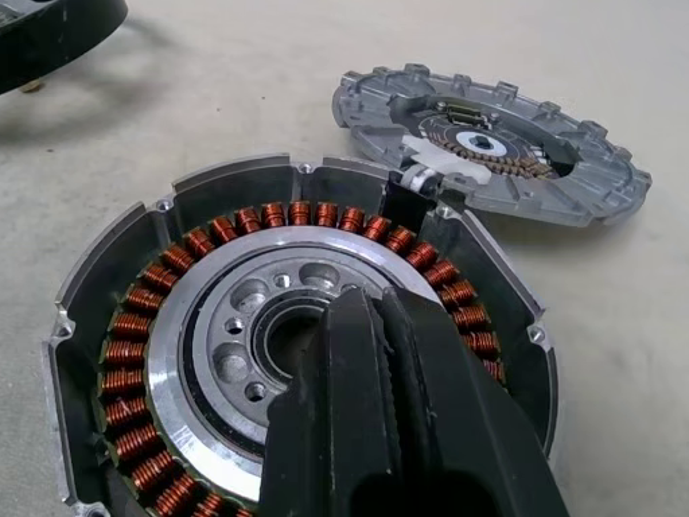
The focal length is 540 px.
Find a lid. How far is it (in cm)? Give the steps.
Position in the image: (475, 146)
Opposite edges: (334, 114), (650, 179)
Size in the image = √((650 - 334)² + (179 - 114)²) = 323 px
True size ≈ 9.1 cm
Distance = focal length · true size / size in the image = 540 · 9.1 / 323 = 15.2 cm
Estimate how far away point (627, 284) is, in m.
0.144
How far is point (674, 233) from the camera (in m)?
0.159
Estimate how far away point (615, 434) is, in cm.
11.6
